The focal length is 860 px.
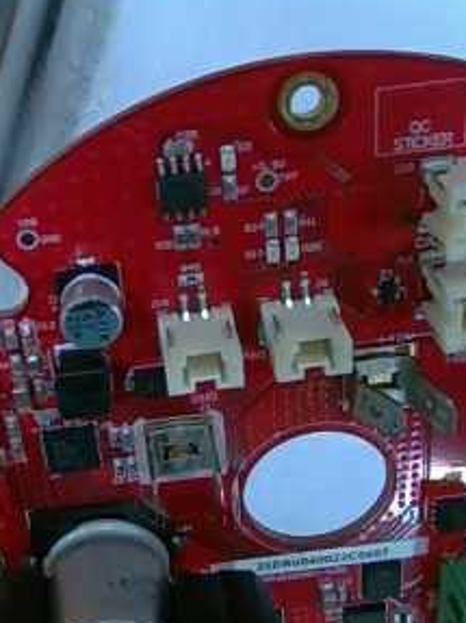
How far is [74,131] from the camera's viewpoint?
14.2 cm

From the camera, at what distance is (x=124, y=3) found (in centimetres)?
13.3

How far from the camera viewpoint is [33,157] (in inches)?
5.61

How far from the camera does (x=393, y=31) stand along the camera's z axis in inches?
5.63

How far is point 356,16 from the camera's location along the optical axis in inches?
5.53

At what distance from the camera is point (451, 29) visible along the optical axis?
144 millimetres

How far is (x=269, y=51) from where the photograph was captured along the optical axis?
14.1cm

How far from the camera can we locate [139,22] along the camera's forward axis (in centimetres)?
13.5
